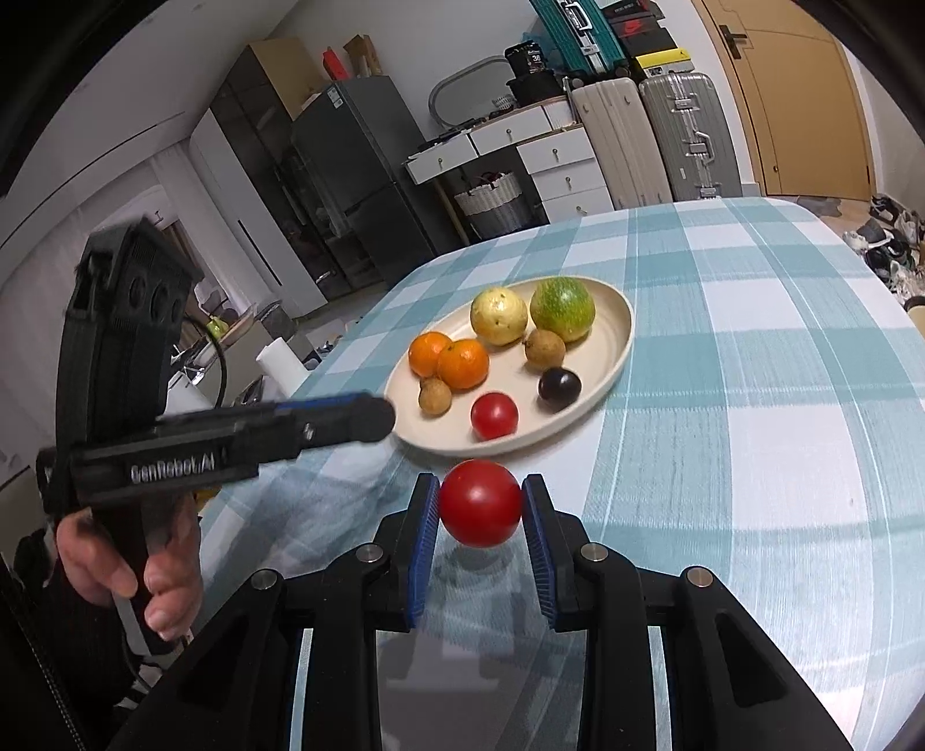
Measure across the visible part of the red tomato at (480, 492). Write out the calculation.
Real span ≈ 3.1 cm
Endpoints: (480, 459), (480, 547)
Span in pixels = 547 - 459 = 88 px
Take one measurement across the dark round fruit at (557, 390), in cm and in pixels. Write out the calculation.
Real span ≈ 2.4 cm
Endpoints: (550, 405), (568, 369)
Span in pixels = sqrt((568 - 550)^2 + (405 - 369)^2) = 40 px
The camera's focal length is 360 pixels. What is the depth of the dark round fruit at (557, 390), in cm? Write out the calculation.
Distance from the camera = focal length * real span / span in pixels = 360 * 2.4 / 40 = 21.6 cm
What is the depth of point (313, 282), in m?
2.666
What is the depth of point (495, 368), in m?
0.277
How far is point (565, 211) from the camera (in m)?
1.534
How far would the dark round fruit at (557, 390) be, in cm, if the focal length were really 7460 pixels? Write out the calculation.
Distance from the camera = focal length * real span / span in pixels = 7460 * 2.4 / 40 = 447.6 cm
